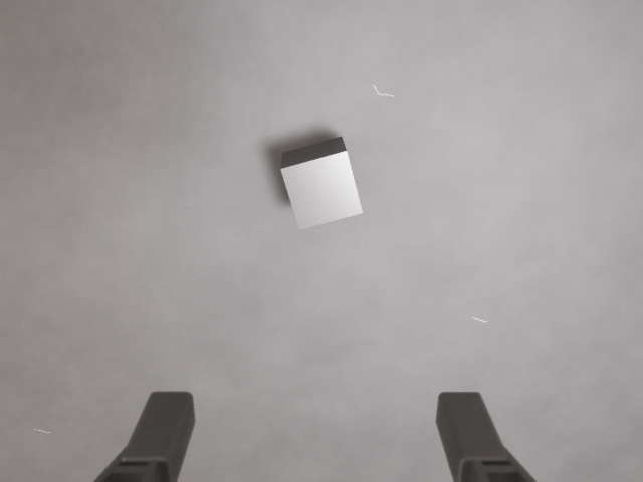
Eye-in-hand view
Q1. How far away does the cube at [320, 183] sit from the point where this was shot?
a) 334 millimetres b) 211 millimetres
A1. a

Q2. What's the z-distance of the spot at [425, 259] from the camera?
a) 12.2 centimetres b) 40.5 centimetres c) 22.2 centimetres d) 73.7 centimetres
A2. b

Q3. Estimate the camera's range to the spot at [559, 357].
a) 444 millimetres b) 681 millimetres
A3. a

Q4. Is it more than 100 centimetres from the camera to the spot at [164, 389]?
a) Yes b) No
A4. b

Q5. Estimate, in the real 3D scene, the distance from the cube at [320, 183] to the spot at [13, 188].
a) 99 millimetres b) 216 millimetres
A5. b

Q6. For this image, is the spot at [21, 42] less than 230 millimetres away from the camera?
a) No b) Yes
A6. a

